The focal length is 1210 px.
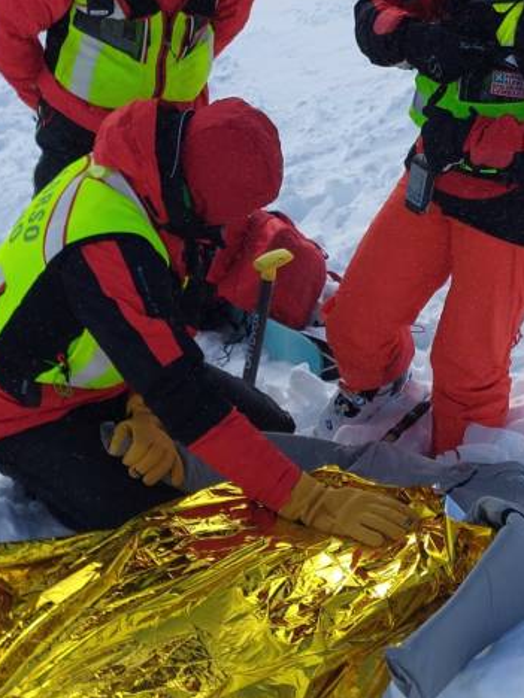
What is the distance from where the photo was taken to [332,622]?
2444mm

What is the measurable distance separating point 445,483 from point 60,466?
0.97 m

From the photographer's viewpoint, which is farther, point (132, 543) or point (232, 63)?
point (232, 63)

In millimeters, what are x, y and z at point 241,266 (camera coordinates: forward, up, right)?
(4034, 277, -70)

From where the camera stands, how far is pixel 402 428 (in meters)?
3.45

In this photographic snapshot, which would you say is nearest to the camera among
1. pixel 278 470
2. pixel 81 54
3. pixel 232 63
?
pixel 278 470

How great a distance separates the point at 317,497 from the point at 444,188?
2.88 feet

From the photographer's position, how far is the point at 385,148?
5.33 metres

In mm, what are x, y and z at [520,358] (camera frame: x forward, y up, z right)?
(3727, -31, 804)

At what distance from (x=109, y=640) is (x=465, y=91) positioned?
1.51m

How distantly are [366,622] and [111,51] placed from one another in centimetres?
203

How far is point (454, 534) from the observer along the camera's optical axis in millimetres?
2561

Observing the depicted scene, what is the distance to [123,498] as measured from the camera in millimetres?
3049

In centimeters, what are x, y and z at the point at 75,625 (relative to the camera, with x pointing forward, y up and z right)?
(255, -57, -39)

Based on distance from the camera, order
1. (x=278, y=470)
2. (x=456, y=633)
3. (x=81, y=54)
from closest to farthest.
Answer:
(x=456, y=633)
(x=278, y=470)
(x=81, y=54)

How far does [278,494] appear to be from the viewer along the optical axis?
2717 millimetres

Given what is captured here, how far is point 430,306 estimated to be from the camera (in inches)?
164

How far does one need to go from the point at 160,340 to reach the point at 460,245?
2.91 ft

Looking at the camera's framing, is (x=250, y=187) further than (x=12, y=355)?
No

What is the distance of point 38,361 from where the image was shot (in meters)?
3.01

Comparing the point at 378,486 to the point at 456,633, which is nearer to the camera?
the point at 456,633

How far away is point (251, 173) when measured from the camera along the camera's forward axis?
2.51 meters

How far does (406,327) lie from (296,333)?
1.96ft
